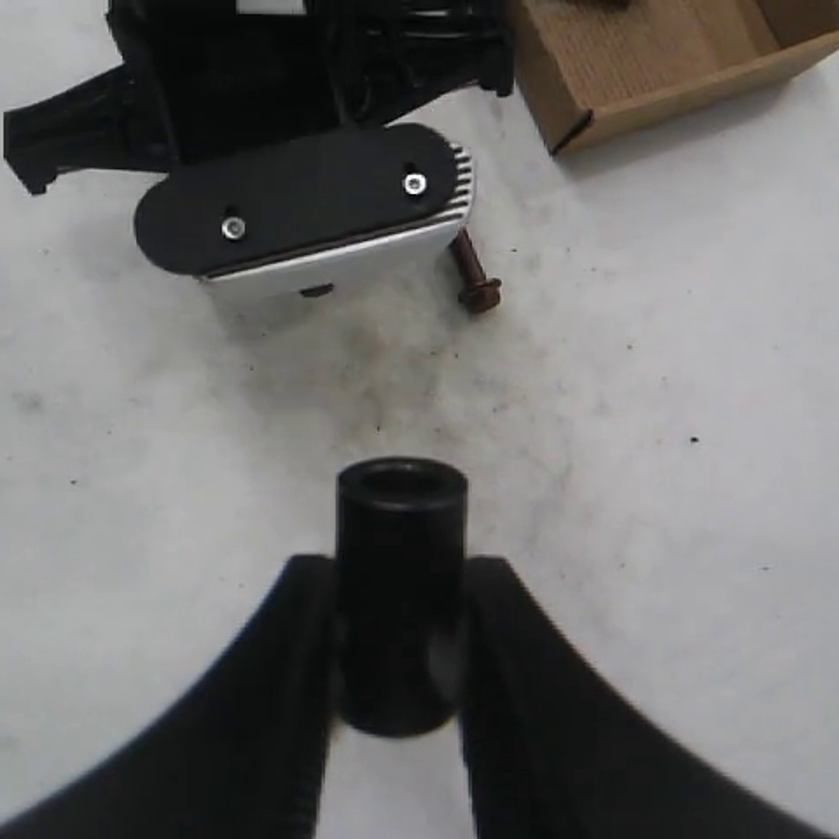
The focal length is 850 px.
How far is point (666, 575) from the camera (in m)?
0.370
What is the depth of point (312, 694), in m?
0.090
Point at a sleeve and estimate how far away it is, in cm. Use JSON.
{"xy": [399, 526], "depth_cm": 10.4}
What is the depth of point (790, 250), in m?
0.420
